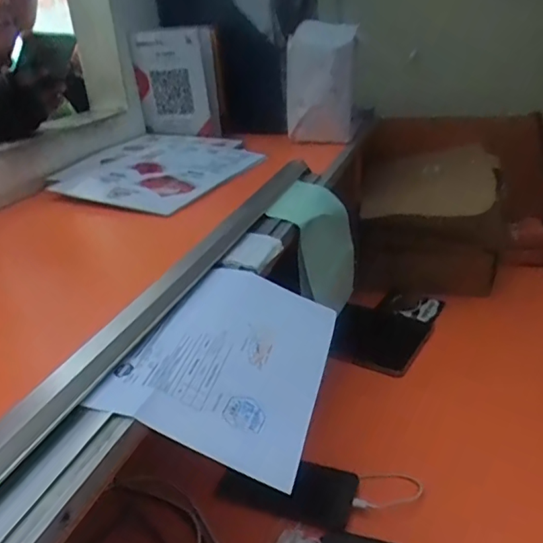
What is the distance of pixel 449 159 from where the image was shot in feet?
3.531

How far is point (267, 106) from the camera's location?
108.9cm

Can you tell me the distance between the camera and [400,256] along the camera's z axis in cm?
107.7

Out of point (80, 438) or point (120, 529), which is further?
point (120, 529)

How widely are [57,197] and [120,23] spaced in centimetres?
42.0

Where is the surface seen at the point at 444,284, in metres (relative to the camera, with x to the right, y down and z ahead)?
(0.391, 0.030, 1.186)

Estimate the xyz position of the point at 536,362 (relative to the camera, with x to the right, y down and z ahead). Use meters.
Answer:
(0.506, 0.174, 1.003)

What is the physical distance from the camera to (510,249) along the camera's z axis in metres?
1.104

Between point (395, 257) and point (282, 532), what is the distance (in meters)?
0.636

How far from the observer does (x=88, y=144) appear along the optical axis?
932 millimetres

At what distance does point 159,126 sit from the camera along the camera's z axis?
1060 millimetres

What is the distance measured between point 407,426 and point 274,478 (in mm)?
606

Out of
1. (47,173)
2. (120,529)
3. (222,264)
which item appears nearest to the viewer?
(222,264)

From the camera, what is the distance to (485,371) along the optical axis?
945 millimetres

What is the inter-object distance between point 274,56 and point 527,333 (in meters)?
0.760

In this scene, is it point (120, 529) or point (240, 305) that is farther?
point (120, 529)

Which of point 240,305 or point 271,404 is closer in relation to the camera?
point 271,404

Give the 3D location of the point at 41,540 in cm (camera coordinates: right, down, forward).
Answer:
(-11.9, 13.9, 27.4)

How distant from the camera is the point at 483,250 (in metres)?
1.039

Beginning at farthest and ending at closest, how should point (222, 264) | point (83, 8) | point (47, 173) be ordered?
point (83, 8), point (47, 173), point (222, 264)

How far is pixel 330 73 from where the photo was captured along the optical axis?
3.116ft

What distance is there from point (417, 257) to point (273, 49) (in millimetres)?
497

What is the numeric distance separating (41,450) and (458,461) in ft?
2.565
